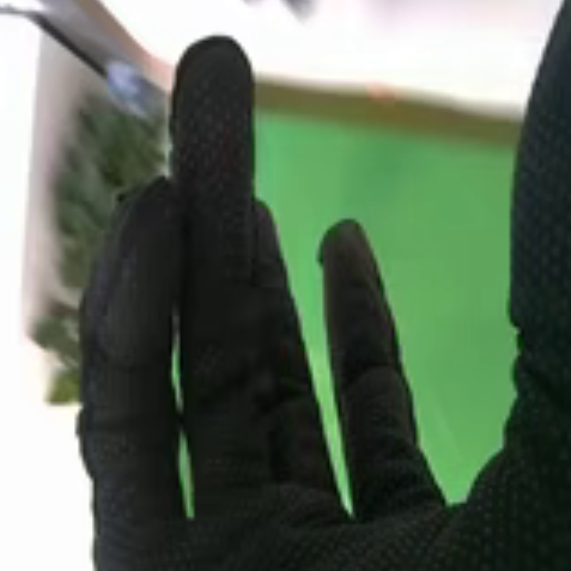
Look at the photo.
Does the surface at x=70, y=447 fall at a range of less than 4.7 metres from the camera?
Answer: Yep
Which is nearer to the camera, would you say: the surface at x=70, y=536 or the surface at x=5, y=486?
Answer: The surface at x=5, y=486
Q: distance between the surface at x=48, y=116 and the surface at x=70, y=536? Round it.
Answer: 1.8 metres
